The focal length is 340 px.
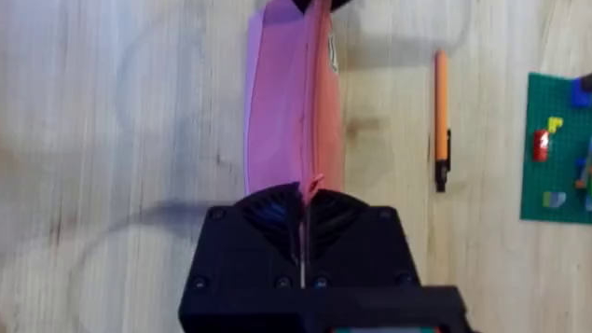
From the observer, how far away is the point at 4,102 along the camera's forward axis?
27.6 cm

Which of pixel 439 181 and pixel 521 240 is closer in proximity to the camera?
pixel 439 181

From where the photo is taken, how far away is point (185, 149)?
30.3cm

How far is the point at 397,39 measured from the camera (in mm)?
344

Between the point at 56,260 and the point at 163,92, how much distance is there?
0.164 m

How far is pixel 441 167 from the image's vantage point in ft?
1.128

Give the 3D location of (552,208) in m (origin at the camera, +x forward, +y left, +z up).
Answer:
(0.377, -0.285, -0.047)

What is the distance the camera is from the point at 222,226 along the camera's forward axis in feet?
0.502

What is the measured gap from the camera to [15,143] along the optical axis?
27.7cm

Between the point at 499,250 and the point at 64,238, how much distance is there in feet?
1.371

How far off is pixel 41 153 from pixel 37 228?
0.061 m

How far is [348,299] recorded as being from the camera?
106 mm

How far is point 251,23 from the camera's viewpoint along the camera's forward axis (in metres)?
0.310

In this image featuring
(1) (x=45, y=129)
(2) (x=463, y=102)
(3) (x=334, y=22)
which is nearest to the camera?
(1) (x=45, y=129)

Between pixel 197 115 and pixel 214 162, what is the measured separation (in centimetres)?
4.5

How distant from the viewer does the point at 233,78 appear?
31.1 cm

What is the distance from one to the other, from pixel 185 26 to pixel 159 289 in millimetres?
232

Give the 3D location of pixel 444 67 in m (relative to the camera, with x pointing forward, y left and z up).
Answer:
(0.348, -0.153, 0.102)

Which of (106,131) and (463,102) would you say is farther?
(463,102)

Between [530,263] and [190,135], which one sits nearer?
[190,135]

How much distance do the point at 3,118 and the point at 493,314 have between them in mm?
495

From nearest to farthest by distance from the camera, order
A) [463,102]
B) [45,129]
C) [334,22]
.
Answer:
[45,129] → [334,22] → [463,102]

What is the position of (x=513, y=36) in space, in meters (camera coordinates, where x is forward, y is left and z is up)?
(0.372, -0.241, 0.144)
